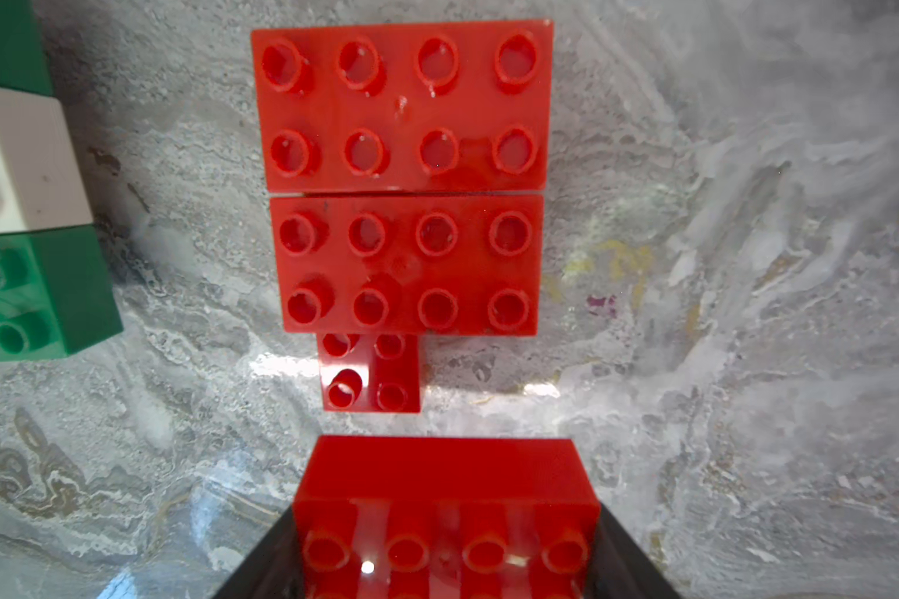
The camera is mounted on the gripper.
Question: How should I move — left/right, up/down — so the gripper aims at the red block at pixel (395, 107)?
1) left by 1.1 cm and down by 8.5 cm
2) left by 1.1 cm and up by 8.5 cm
Answer: 2)

Question: left shift needed to align gripper with the red slab at pixel (368, 364)?
1) Yes
2) No
Answer: 1)

Question: Along the gripper's pointing direction, would the red slab at pixel (368, 364) lie beyond a 2 cm advance?
1) No
2) Yes
Answer: 2)

Question: Distance from the jaw tips to the red block at pixel (395, 107) along the approach axis?
1) 2.9 cm
2) 9.7 cm
3) 5.3 cm
4) 1.6 cm
Answer: 1)

